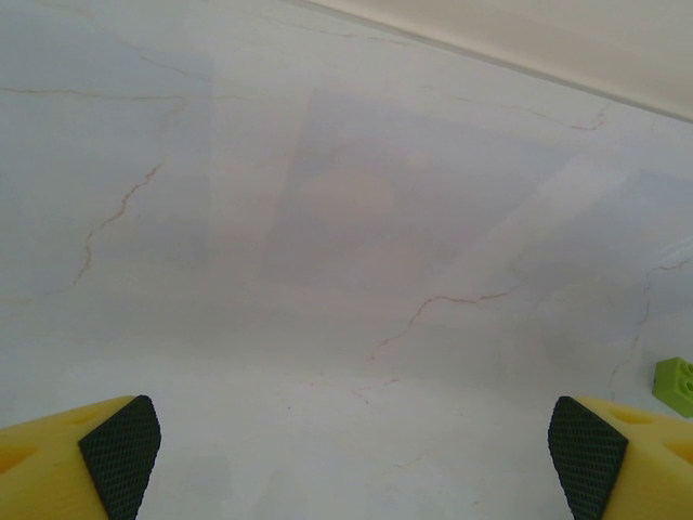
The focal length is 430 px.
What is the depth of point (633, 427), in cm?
7.4
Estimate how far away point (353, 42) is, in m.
0.410
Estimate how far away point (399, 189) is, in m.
0.343
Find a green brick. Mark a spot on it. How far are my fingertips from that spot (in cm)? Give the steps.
Where the fingertips would meet: pixel (354, 417), depth ~ 9.4 cm
Green brick: pixel (677, 385), depth ~ 31.4 cm
Forward = object depth - fingertip depth = 31.4 - 9.4 = 22.0 cm
Right of the fingertips ~ 24.4 cm
Down from the fingertips ~ 5.9 cm
Distance = sqrt(forward**2 + right**2 + down**2) = sqrt(22.0**2 + 24.4**2 + 5.9**2) = 33.4 cm
